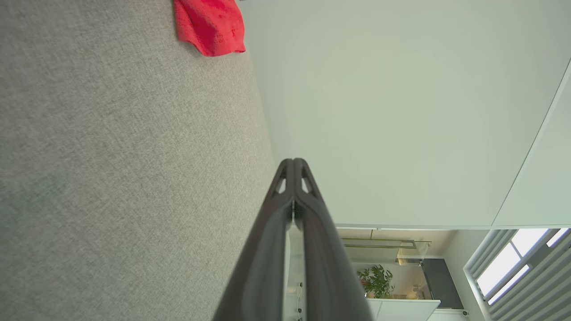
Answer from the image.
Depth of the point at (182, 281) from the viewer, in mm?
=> 191 mm
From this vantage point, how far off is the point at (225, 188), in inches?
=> 9.9 in
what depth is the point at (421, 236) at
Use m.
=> 3.401 m
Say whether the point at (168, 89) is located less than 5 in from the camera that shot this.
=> no
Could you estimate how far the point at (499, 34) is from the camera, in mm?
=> 538 mm
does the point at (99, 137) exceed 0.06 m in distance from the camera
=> yes
